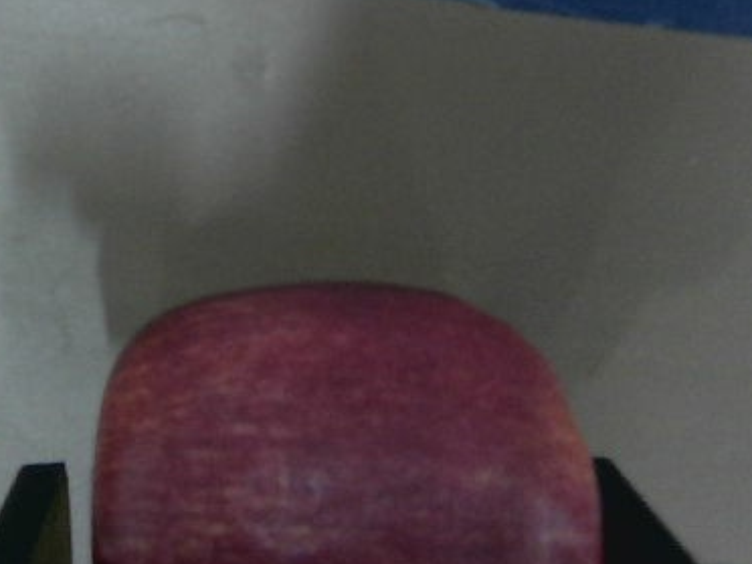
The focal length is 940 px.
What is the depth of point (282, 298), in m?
0.14
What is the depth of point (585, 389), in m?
0.18
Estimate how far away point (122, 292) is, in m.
0.17
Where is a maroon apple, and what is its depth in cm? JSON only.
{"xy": [338, 461], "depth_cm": 11.3}
